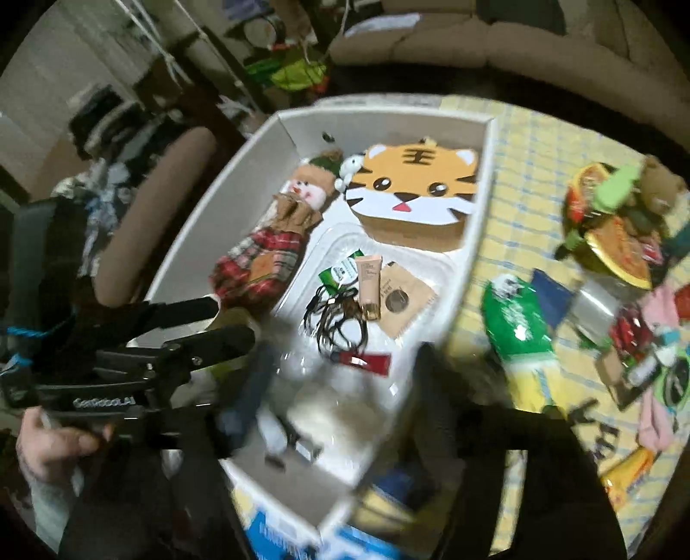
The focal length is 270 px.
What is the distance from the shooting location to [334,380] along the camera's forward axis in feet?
0.840

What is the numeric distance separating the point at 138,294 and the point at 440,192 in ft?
3.076

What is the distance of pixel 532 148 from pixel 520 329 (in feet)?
0.916

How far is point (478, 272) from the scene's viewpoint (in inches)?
10.02

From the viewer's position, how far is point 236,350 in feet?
0.432

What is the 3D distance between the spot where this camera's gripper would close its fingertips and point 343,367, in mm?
140

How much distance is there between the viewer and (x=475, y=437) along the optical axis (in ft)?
0.214

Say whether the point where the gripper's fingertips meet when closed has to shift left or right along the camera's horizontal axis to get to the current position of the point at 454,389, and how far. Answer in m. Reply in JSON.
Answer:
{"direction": "right", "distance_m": 0.039}

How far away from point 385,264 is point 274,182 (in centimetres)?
22.9

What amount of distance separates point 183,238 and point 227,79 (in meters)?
1.326

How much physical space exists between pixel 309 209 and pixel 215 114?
795 mm

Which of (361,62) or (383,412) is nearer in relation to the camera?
(383,412)

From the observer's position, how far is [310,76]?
1036 millimetres

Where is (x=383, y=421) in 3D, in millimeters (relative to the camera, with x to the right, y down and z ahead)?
(37, 132, 218)

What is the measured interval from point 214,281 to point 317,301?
0.137 meters

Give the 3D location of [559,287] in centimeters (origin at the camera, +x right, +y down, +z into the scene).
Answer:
(22.0, 1.0, 20.7)

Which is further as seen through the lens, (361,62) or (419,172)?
(361,62)

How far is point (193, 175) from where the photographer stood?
77.2 cm

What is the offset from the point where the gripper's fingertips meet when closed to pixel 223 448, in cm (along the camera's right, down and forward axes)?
(-4.1, 1.9, -6.2)

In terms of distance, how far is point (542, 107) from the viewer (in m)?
0.560

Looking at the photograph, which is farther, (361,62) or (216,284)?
(361,62)

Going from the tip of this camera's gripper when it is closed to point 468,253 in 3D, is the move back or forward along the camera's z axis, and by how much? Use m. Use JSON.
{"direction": "forward", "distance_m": 0.036}

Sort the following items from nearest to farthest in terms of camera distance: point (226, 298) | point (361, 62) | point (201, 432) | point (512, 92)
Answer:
point (201, 432), point (226, 298), point (512, 92), point (361, 62)

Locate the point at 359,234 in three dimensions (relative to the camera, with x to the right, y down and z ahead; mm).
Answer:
(19, -54, 325)

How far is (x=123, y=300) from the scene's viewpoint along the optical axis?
662mm

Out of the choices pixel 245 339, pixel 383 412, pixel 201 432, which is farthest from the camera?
pixel 383 412

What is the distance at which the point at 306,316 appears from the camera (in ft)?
0.981
